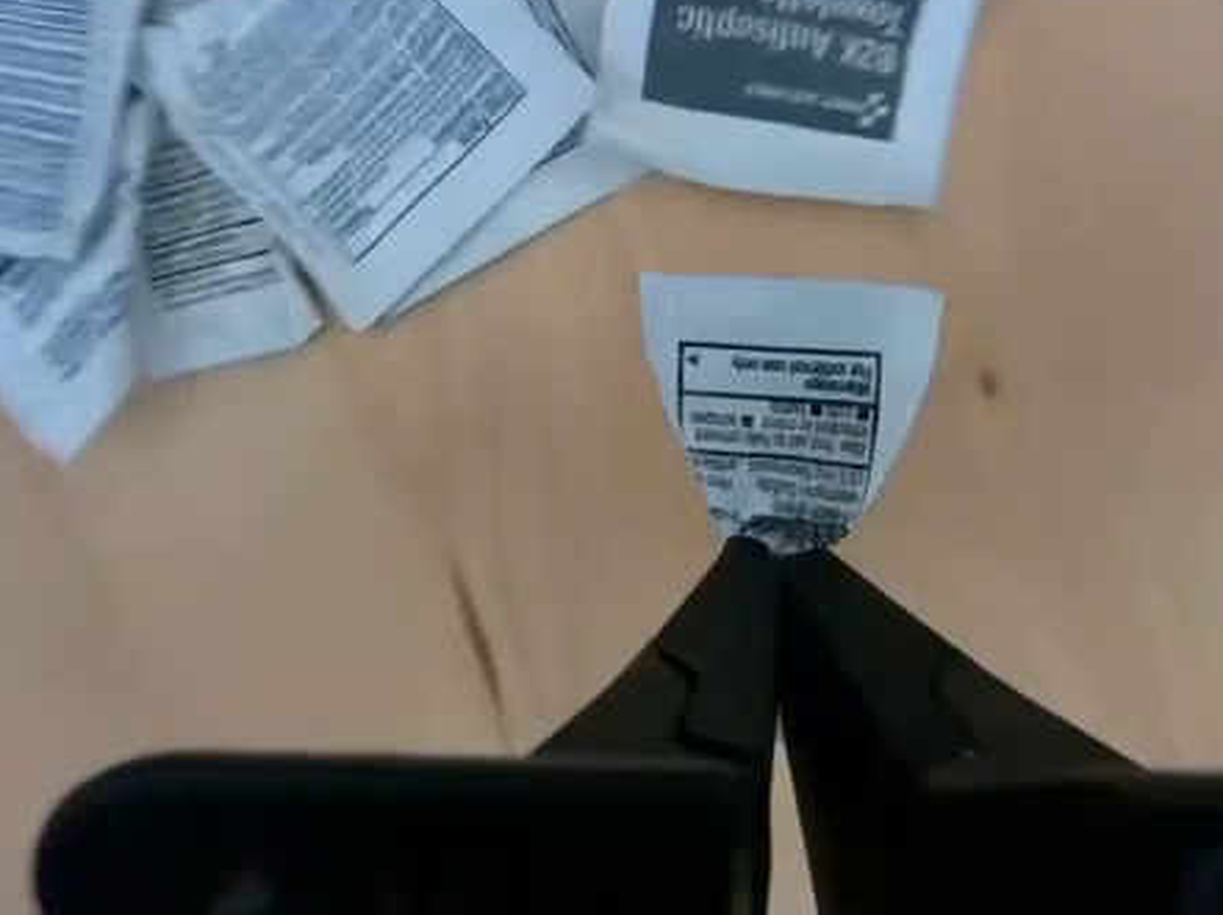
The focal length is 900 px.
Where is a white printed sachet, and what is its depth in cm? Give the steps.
Location: (788, 18)
Edges: (607, 27), (963, 64)
Apparent span = √((963 − 607)² + (64 − 27)²) = 358 px
Physical span ≈ 4.6 cm
Depth = focal length × physical span ÷ apparent span = 900 × 4.6 ÷ 358 = 11.6 cm
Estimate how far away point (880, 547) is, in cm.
12.6
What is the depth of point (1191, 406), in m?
0.123
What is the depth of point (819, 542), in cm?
12.1
